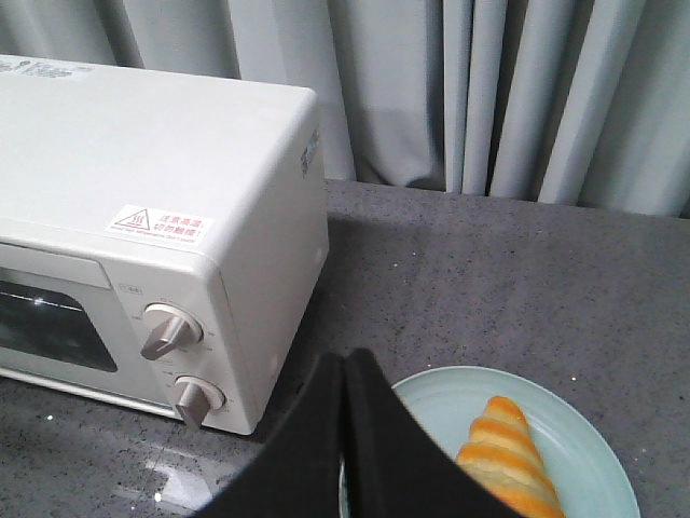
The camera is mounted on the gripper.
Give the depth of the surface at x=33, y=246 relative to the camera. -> Approx. 11.6in
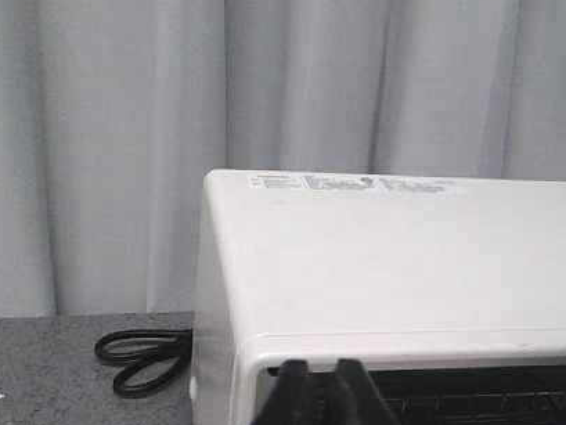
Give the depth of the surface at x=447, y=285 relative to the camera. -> Approx. 13.1in
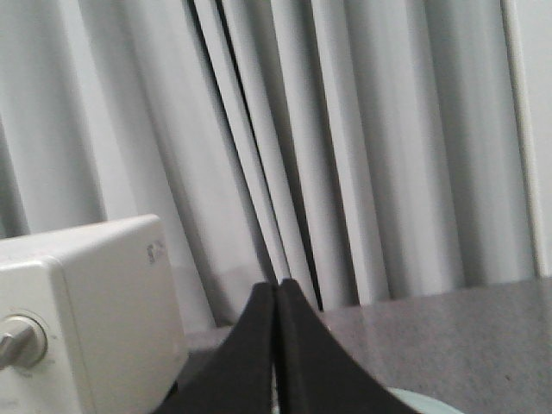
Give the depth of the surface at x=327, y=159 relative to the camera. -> Approx. 26.4in
